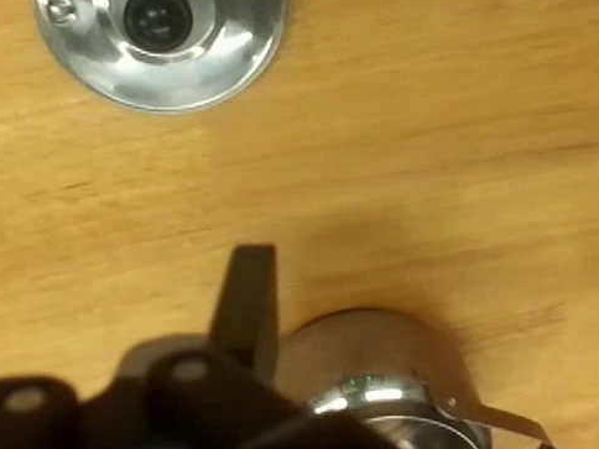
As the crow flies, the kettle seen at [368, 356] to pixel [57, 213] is 14.9 centimeters.
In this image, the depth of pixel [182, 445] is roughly 10.9 centimeters.
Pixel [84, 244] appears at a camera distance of 41.0 centimeters.
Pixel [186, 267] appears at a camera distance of 42.2 centimeters.
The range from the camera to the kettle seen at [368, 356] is 40.7 centimeters.
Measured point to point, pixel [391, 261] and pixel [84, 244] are 14.0 centimeters apart.
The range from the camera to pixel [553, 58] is 38.3 centimeters.
